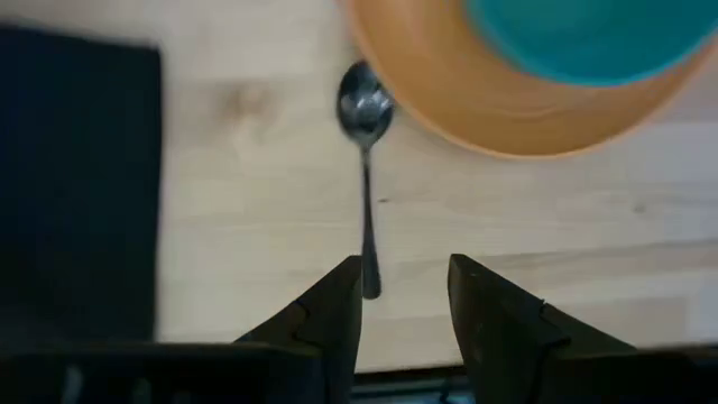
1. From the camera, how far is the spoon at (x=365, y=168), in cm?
about 27.3cm
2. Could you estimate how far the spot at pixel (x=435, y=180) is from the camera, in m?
about 0.278m
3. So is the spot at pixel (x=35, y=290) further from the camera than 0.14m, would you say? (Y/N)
Y
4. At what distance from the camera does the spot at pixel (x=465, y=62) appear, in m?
about 0.251m
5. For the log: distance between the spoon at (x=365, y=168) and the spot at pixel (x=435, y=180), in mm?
about 55mm
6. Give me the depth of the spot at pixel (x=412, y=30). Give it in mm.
about 250mm
